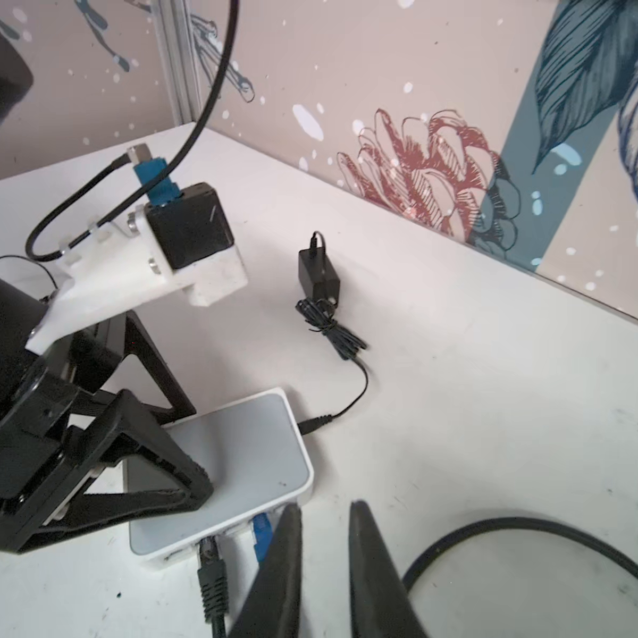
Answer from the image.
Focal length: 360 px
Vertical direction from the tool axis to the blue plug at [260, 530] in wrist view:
Down
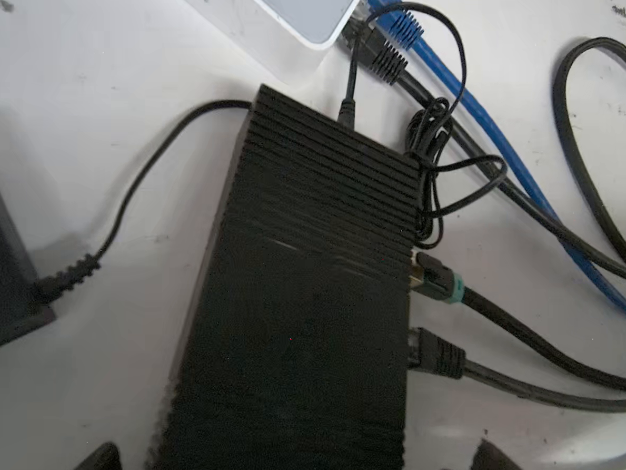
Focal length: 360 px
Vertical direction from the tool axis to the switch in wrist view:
Up
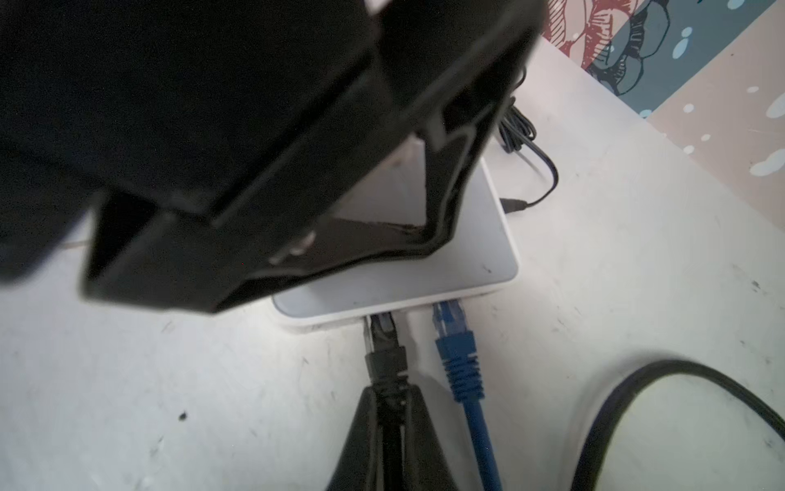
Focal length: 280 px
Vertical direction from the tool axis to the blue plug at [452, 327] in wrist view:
Up
